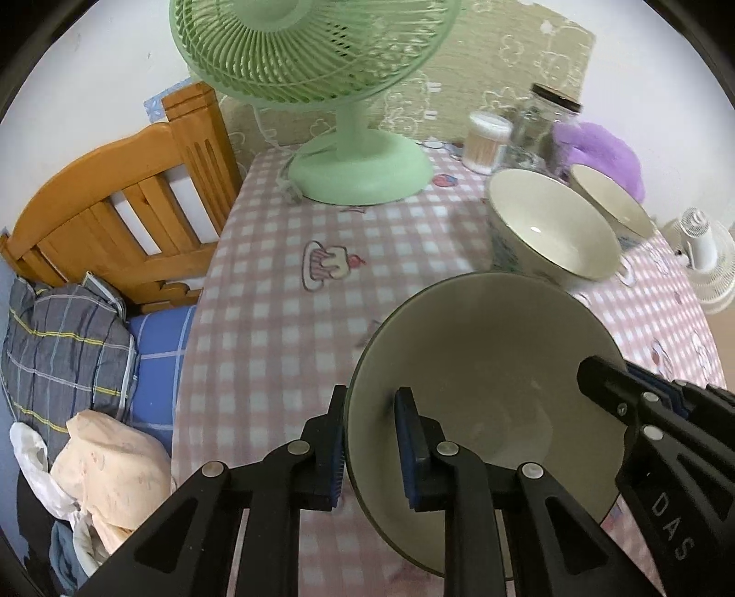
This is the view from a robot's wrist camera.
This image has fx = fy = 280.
Prompt: How far away from the viewer does the spot at (x=610, y=299) sit? No need to be exact. Answer in a sentence.
Response: From the viewpoint of this photo, the spot at (x=610, y=299) is 214 millimeters away.

Prompt: How far does the camera sit from the spot at (x=475, y=394)? No need to be exact. Answer in a sentence.
Response: The scene depth at the spot at (x=475, y=394) is 135 millimeters.

Prompt: how far apart the spot at (x=555, y=113) and the spot at (x=149, y=457)
No need to be exact. Answer in a sentence.
Response: The distance separating the spot at (x=555, y=113) and the spot at (x=149, y=457) is roughly 766 millimeters.

Prompt: Say which is more distant from the camera: the spot at (x=300, y=226) or the spot at (x=446, y=466). Answer in a sentence.
Response: Looking at the spot at (x=300, y=226) and the spot at (x=446, y=466), the one further back is the spot at (x=300, y=226).

Prompt: I need to know which of the spot at (x=577, y=461) and the spot at (x=149, y=457) is farther from the camera. Answer in a sentence.
Response: Looking at the spot at (x=577, y=461) and the spot at (x=149, y=457), the one further back is the spot at (x=149, y=457).

Prompt: Tell me how far into the scene the spot at (x=555, y=113) sits, measured from the camera. No need to be exact. Answer in a sentence.
Response: From the lens, the spot at (x=555, y=113) is about 216 millimeters away.

